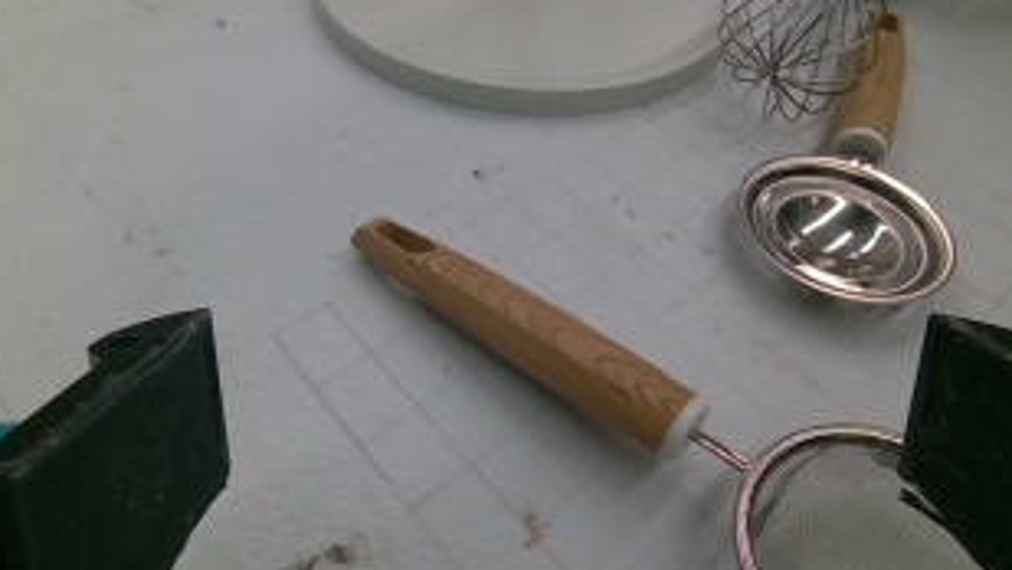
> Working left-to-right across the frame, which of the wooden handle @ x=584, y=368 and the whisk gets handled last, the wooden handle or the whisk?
the whisk
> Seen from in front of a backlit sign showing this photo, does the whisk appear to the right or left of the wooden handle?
right
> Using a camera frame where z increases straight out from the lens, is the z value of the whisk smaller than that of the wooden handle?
no
